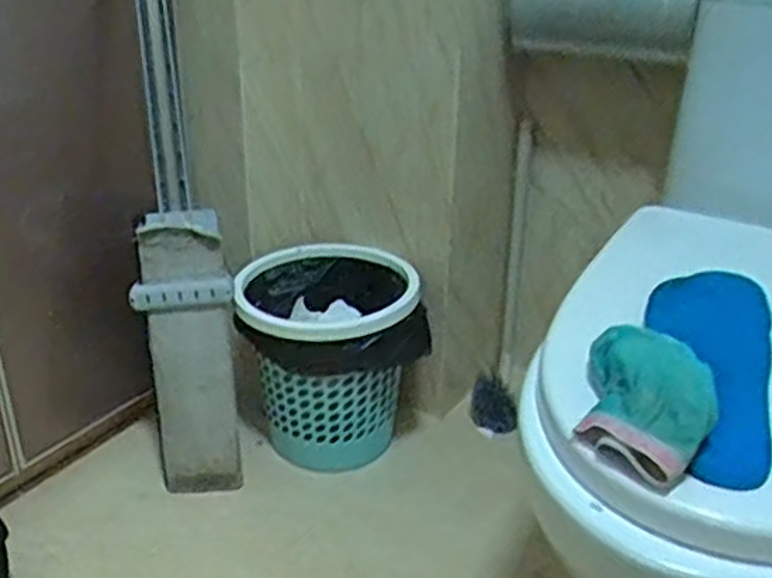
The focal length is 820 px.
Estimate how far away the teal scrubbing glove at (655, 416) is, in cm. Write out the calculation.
Edge pixels: (590, 345), (715, 425)
Real size: about 11.3 cm
Size in pixels = sqrt((715 - 590)^2 + (425 - 345)^2) = 148 px
Distance from the camera = focal length * real size / size in pixels = 820 * 11.3 / 148 = 62.6 cm
